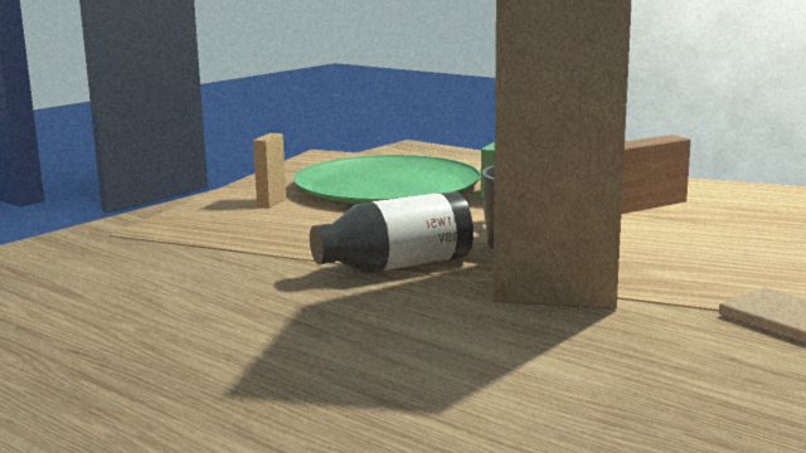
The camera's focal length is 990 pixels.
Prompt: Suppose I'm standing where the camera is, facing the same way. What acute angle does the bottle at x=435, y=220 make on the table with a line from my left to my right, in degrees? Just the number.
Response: 24

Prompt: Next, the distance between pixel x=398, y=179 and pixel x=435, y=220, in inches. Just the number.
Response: 11

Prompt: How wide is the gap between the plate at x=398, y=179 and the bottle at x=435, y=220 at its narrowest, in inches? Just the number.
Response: 4

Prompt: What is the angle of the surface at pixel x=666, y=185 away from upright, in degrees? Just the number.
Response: 0

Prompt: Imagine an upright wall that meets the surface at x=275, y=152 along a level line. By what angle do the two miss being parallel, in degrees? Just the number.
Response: 0

